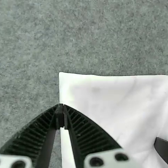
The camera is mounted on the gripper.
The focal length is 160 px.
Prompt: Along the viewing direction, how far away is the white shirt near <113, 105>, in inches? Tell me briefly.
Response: The camera is separated from the white shirt near <113, 105> by 8.7 inches.

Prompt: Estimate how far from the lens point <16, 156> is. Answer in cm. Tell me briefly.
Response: The estimated depth of point <16, 156> from the camera is 7.3 centimetres.

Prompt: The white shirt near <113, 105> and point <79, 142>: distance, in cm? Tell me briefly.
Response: From the white shirt near <113, 105> to point <79, 142> it is 14.1 centimetres.

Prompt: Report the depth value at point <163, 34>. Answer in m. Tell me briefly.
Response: The distance between the lens and point <163, 34> is 0.238 metres.

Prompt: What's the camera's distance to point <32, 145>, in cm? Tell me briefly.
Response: The distance from the camera to point <32, 145> is 8.3 centimetres.

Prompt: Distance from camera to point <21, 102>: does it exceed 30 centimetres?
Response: no

